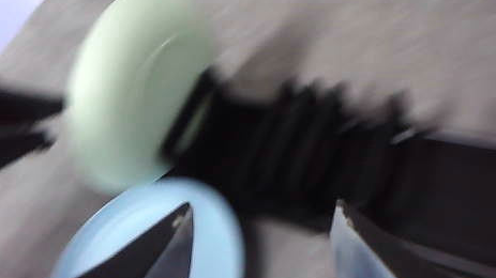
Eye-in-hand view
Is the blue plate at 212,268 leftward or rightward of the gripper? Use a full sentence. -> Aligning the TCP with the blue plate at 212,268 requires a shift to the left.
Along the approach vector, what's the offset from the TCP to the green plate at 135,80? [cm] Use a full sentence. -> The fingertips would draw even with the green plate at 135,80 after a forward move of 25.5 centimeters.
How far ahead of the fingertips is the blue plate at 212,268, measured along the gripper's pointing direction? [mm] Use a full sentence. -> The remaining forward travel before the fingers are even with the blue plate at 212,268 is 247 millimeters.
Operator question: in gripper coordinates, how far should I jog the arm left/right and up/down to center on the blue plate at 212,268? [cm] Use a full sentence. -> Aligning the claw with the blue plate at 212,268 in the gripper's frame takes 4.6 centimeters to the left and 20.4 centimeters down.
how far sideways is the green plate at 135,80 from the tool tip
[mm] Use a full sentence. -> The lateral offset of the green plate at 135,80 from the gripper fingertips is 100 millimeters to the left.
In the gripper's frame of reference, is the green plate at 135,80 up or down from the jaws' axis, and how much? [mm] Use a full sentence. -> For the arm to point straight at the green plate at 135,80, its up/down shift in the end effector's frame is 33 millimeters down.
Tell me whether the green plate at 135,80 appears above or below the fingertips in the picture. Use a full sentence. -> In the picture, the green plate at 135,80 is above the fingertips.
